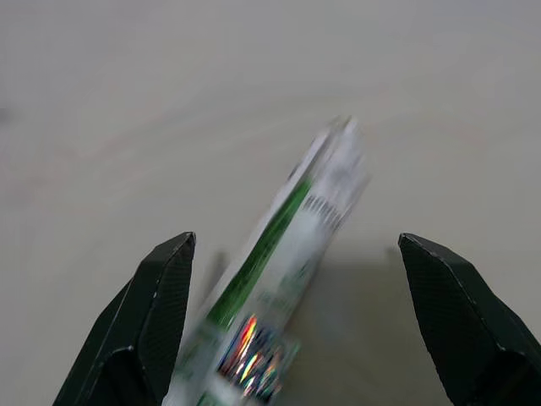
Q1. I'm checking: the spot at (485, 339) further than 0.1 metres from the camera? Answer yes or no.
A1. no

